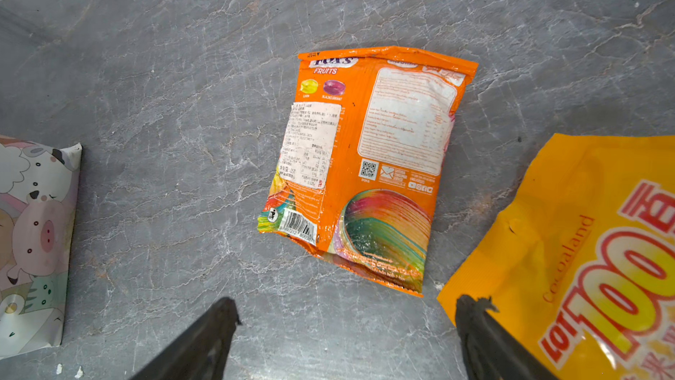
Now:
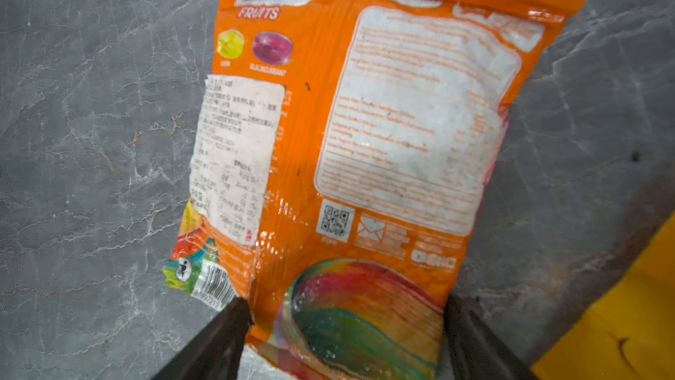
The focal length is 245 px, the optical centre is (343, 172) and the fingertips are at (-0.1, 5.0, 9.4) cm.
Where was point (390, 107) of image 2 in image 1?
[394, 112]
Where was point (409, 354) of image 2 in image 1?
[410, 241]
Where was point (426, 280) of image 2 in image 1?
[417, 198]
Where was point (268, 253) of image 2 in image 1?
[331, 191]
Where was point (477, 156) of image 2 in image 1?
[439, 134]
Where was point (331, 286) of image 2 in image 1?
[366, 205]
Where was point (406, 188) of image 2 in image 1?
[404, 150]
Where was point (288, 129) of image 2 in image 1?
[343, 125]
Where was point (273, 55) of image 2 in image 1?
[335, 91]
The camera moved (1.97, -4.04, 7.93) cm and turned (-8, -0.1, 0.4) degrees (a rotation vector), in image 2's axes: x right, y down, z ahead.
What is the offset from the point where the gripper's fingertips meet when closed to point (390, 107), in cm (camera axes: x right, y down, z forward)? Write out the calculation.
In image 1: (394, 112)
Lens distortion: small, but non-square pixels can throw off triangulation
Depth: about 7.7 cm
Right of the camera = (x - centre x) * depth / focal length = (390 - 343) * 7.7 / 245 = 1.5 cm
Down from the camera = (y - centre y) * depth / focal length = (107 - 172) * 7.7 / 245 = -2.0 cm
Offset = (right, down, depth) - fingertips = (1.5, -2.0, 7.7) - (-0.1, 5.0, 9.4) = (1.6, -7.0, -1.7) cm
Would closing now pinch that exact spot? no
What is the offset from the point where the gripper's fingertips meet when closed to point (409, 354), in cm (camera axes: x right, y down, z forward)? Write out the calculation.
In image 1: (410, 241)
Lens distortion: small
With the camera's turn undone = (410, 241) rotated by (8, 0.1, -0.4) degrees = (409, 205)
Disparity in y = 205 - 354 = -149 px
Pixels from centre = 205 - 172 = 33 px
Depth = (focal length * move down - pixels from centre * move ahead) / disparity = (245 * (-4.04) - 33 * 7.93) / (-149) = (-989.8 - 261.69) / (-149) = -1251.49 / (-149) = 8.4 cm
Right of the camera: about 2.3 cm
Down from the camera: about 5.8 cm
Offset = (right, down, depth) - fingertips = (2.3, 5.8, 8.4) - (-0.1, 5.0, 9.4) = (2.4, 0.8, -1.0) cm
Would closing now pinch that exact spot? maybe
